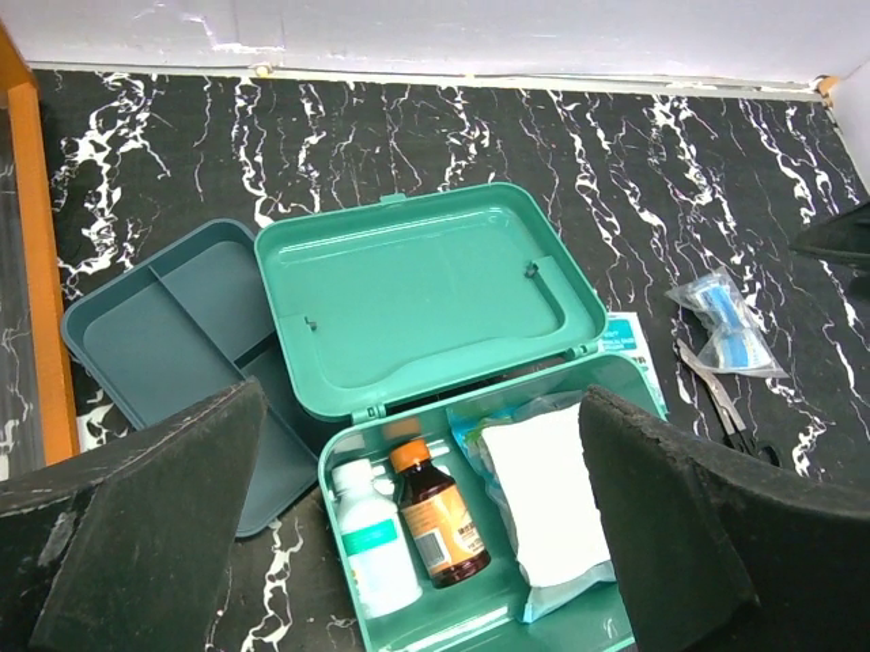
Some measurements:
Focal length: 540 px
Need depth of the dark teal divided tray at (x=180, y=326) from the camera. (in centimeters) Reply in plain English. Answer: Its depth is about 41.6 centimetres.
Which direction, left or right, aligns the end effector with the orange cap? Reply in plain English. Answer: Left, no doubt.
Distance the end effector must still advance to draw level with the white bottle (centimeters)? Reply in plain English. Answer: Approximately 3.8 centimetres.
